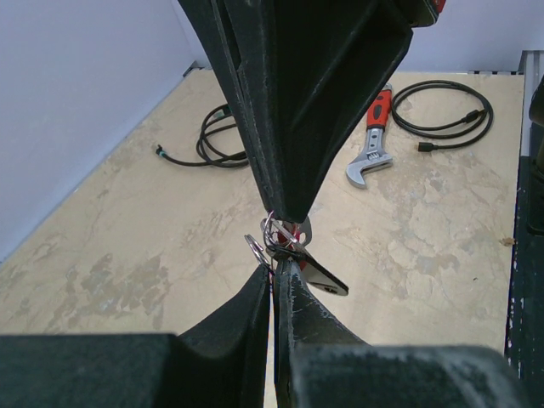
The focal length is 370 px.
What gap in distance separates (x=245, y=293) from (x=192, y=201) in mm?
492

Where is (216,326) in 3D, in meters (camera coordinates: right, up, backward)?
(-0.012, -0.028, -0.083)

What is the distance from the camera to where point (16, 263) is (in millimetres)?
599

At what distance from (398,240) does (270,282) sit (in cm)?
35.1

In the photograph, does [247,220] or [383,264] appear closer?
[383,264]

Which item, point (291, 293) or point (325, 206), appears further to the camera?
point (325, 206)

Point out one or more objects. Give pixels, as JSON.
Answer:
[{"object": "small rings", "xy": [274, 227]}]

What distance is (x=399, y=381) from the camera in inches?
1.21

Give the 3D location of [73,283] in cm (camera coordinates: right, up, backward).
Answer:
(-28.1, -11.3, -53.6)

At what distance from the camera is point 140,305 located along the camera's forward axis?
0.479 m

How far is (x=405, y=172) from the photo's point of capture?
19.85 inches

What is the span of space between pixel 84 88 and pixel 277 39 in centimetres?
73.3

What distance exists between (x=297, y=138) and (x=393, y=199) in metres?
0.392

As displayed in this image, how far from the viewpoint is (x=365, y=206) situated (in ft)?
1.592

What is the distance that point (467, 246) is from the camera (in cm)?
40.5

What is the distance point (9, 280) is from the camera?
1.898 ft

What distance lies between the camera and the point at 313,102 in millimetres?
116

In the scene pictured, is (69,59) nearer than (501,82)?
No
